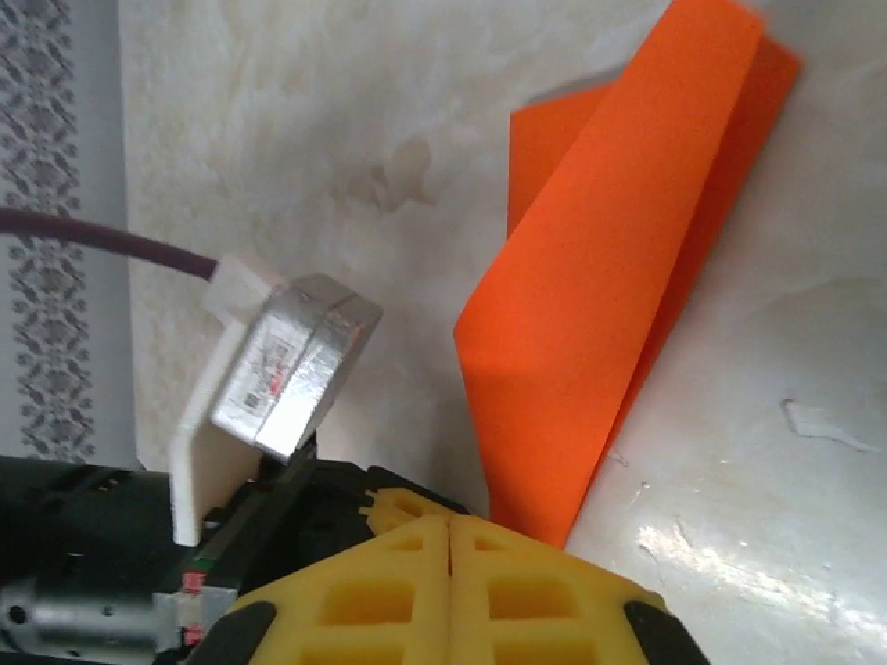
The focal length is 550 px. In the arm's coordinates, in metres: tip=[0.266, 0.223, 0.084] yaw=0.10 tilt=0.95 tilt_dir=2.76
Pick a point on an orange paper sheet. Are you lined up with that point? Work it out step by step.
Orange paper sheet: pixel (629, 169)
Going straight down, the gripper lands at: (666, 464)
Gap right in the picture ~ 0.008 m, ignoring height (the point only appears left of the landing spot because of the viewpoint)
Gap up in the picture ~ 0.068 m
Picture right, in the arm's axes = (cos(yaw), sin(yaw)) = (cos(0.10), sin(0.10)) = (0.995, 0.100)
Picture up, in the arm's axes = (-sin(yaw), cos(yaw)) = (-0.100, 0.995)
Move = gap right * picture right + gap up * picture up = 0.008 * (0.995, 0.100) + 0.068 * (-0.100, 0.995) = (0.001, 0.068) m
Goal = tip + move = (0.266, 0.223) + (0.001, 0.068) = (0.267, 0.291) m
Length of the move = sqrt(0.001**2 + 0.068**2) = 0.068 m
Lined up (within 0.02 m)? 0.068 >= 0.02, so no
